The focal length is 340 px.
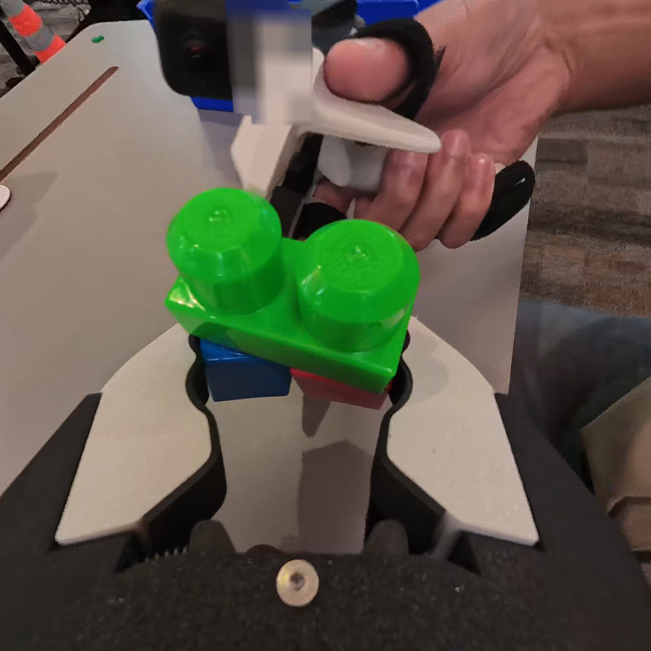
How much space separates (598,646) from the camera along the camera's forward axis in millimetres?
47

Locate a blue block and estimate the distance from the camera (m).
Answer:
(243,370), 0.110 m

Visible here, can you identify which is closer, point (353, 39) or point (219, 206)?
point (219, 206)

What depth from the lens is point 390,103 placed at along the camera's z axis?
5.60 inches

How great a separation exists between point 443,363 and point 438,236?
0.114m

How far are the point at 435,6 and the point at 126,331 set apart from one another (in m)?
0.278

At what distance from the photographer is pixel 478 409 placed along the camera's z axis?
0.085 m

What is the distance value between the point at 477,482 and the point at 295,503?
0.510ft

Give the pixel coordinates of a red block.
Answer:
(341, 388)

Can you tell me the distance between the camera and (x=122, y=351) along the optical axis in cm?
26.3

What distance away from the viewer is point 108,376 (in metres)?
0.252

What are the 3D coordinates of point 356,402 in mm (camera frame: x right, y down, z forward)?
(10, 28, 122)

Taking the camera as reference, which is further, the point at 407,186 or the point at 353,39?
the point at 407,186

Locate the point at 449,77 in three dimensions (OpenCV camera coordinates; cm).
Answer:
(5.5, -11.1, 16.7)

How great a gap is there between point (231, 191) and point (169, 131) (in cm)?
43.3

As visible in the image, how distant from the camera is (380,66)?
0.126 m

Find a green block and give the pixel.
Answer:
[288, 288]

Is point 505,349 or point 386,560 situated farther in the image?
point 505,349

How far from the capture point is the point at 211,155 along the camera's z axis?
15.13 inches

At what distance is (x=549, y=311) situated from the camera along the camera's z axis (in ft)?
1.365
